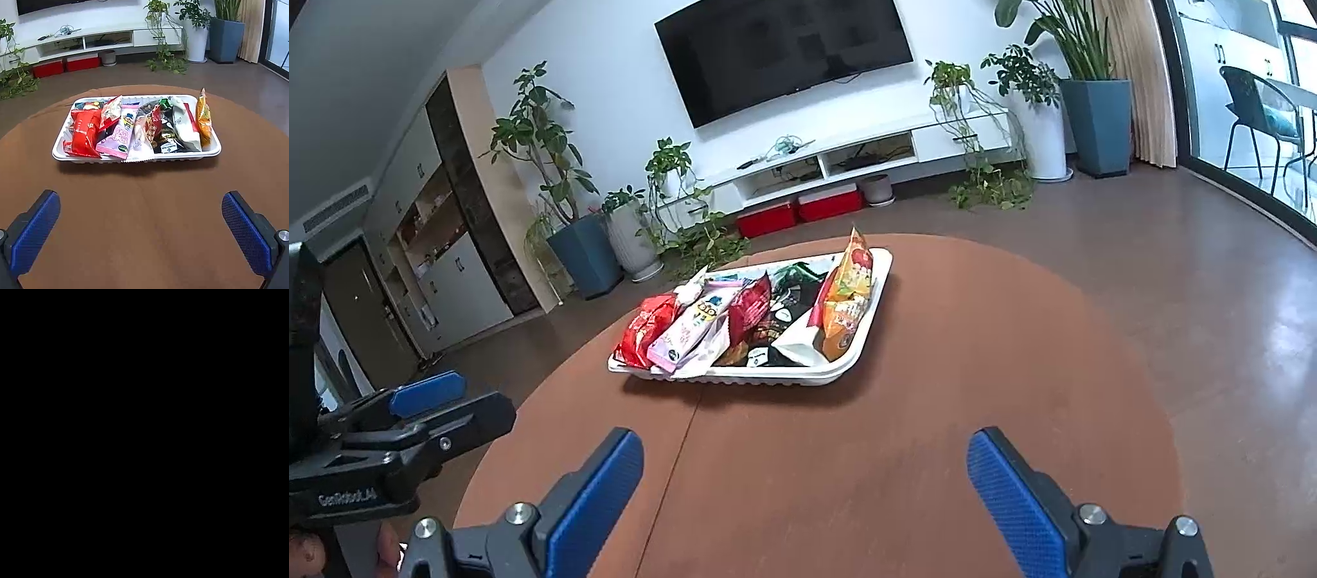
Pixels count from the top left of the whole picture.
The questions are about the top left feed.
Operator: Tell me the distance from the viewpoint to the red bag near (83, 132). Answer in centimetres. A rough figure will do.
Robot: The depth is 37 cm.
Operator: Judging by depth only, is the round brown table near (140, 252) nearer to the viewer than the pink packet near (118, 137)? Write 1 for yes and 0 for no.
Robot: 1
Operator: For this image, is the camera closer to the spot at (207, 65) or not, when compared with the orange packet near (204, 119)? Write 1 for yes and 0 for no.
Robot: 0
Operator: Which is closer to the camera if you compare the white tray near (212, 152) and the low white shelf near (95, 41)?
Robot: Looks like the white tray.
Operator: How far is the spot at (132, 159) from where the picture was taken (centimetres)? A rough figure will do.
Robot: 36 cm, roughly.
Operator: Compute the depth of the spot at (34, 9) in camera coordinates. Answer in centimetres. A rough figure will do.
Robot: 166 cm from the camera.
